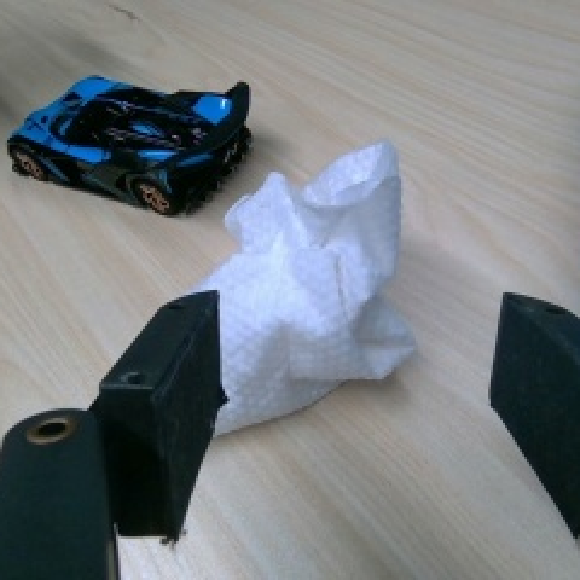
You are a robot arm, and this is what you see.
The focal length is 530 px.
- Does moving the car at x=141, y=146 a short way to the right in the image take it farther from the wipe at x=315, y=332?
- no
- Which direction should the car be pushed, away from the camera or toward the camera, so it ends up the same distance from the lens as the wipe?
- toward the camera
- In normalised coordinates running from -1 at the left edge to +1 at the right edge, is the car's horizontal coordinate negative or positive?
- negative
- Suppose the picture is drawn on a screen starting at its top row. Which shows up first, the wipe or the car?
- the car
- In OpenGL-style texture coordinates with v = 0 at the bottom of the image, which has the smaller v, the wipe or the car?
- the wipe
